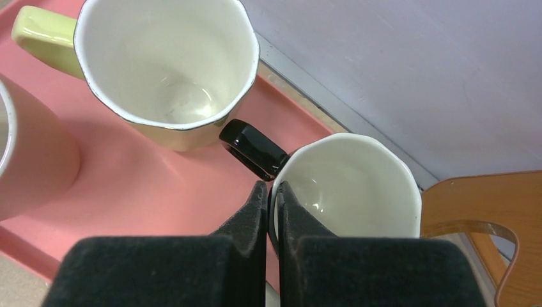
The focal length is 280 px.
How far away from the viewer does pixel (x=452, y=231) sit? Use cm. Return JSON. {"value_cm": 21.2}
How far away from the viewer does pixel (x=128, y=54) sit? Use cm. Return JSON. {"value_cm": 14.9}
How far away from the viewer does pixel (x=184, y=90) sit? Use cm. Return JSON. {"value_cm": 23.2}
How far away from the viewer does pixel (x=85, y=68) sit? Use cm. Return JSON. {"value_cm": 11.6}
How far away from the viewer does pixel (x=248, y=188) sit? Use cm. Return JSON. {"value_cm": 24.2}
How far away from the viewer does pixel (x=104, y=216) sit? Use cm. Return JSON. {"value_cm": 20.9}
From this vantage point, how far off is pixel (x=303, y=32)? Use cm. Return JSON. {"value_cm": 25.4}
